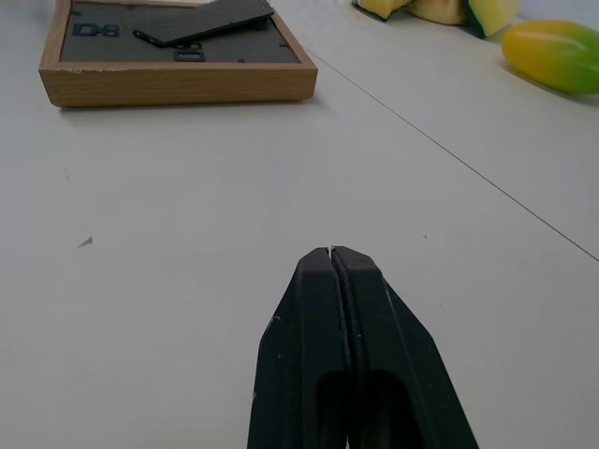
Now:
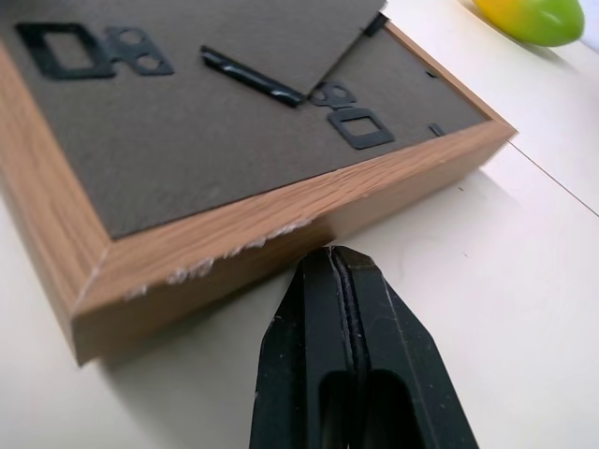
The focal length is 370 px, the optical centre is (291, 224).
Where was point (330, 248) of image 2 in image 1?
on the gripper
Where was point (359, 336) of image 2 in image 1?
on the gripper
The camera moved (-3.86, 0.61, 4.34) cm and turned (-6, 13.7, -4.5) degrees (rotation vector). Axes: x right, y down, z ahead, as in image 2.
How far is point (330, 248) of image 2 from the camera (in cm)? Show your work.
Same point in image 1: it moves with the camera, so can't triangulate
Depth by eye ≈ 8.6 cm
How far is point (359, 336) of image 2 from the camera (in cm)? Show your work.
Same point in image 1: it moves with the camera, so can't triangulate
Depth by eye ≈ 6.3 cm
